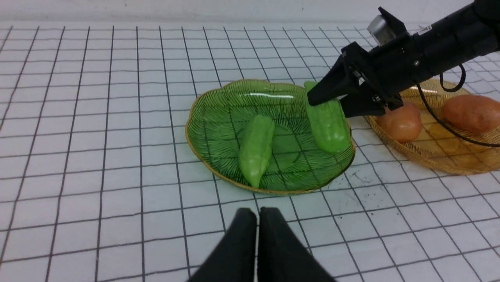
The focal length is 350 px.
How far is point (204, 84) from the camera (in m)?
0.638
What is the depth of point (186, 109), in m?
0.582
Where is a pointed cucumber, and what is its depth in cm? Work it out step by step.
Pixel: (256, 146)
Edges: (240, 148), (271, 152)
Span in the image = √((271 − 240)² + (152 − 148)²) = 31 px
True span ≈ 4.4 cm
Distance from the camera = focal length × true span ÷ span in the image = 350 × 4.4 ÷ 31 = 49.7 cm
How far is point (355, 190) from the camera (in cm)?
49.7
